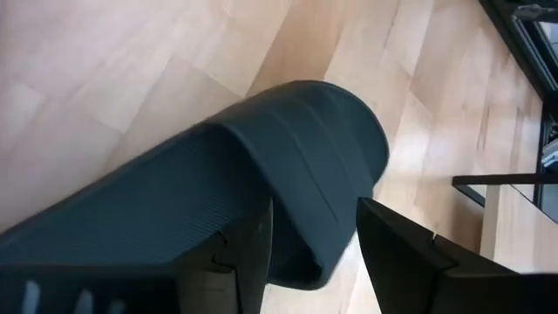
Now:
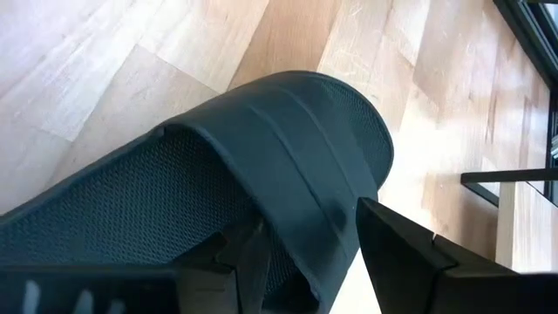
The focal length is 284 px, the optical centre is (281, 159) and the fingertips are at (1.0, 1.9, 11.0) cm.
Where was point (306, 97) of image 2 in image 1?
[315, 102]
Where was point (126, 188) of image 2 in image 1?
[167, 177]
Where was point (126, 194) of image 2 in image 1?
[167, 182]
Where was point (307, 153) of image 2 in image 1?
[315, 153]
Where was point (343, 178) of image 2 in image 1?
[344, 173]
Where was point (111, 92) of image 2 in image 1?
[154, 93]
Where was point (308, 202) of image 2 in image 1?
[315, 195]
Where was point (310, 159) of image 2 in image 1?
[317, 154]
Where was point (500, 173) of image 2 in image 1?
[490, 176]
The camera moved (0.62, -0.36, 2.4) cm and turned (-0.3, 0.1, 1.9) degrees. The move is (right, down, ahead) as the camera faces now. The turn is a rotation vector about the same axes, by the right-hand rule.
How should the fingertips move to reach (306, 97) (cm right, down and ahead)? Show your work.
In image 1: (315, 102)
Lens distortion: small
Corrected for the turn = (315, 102) rotated by (0.3, -0.1, -1.9) degrees = (313, 99)
Shift in x = 313 - 306 = 7 px, too small to triangulate
Estimated depth ≈ 13.1 cm
Right of the camera = (x - centre x) * depth / focal length = (306 - 281) * 13.1 / 284 = 1.2 cm
Down from the camera = (y - centre y) * depth / focal length = (97 - 159) * 13.1 / 284 = -2.9 cm
From the fingertips = (right, down, depth) - fingertips = (1.2, -2.9, 13.1) - (1.0, 1.9, 11.0) = (0.2, -4.8, 2.1) cm
Is that point where the fingertips would close? no
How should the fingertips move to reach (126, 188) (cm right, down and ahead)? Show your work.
In image 1: (167, 177)
Lens distortion: small
Corrected for the turn = (167, 177) rotated by (0.3, -0.1, -1.9) degrees = (167, 179)
Shift in x = 167 - 126 = 41 px
Pixels from centre = 167 - 281 = -114 px
Depth = (focal length * move right - pixels from centre * move ahead) / shift = (284 * 0.62 - (-114) * 2.4) / 41 = (176.08 - (-273.6)) / 41 = 449.68 / 41 = 11.0 cm
Right of the camera = (x - centre x) * depth / focal length = (126 - 281) * 11.0 / 284 = -6.0 cm
Down from the camera = (y - centre y) * depth / focal length = (188 - 159) * 11.0 / 284 = 1.1 cm
From the fingertips = (right, down, depth) - fingertips = (-6.0, 1.1, 11.0) - (1.0, 1.9, 11.0) = (-7.0, -0.8, 0.0) cm
Is that point where the fingertips would close? no
